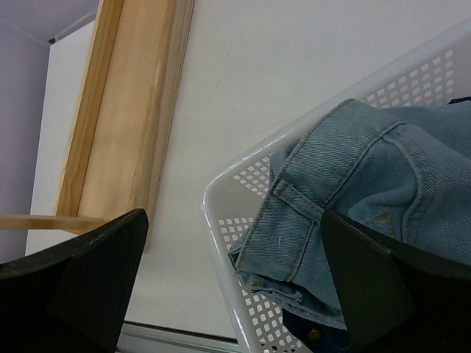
Question: if the hand moves 11cm straight ahead, does it still fall short of the white basket @ (432, 75)
Answer yes or no.
Answer: yes

Question: Side offset from my fingertips to the white basket @ (432, 75) (centimeters)?
Answer: It comes to 18.5cm to the right.

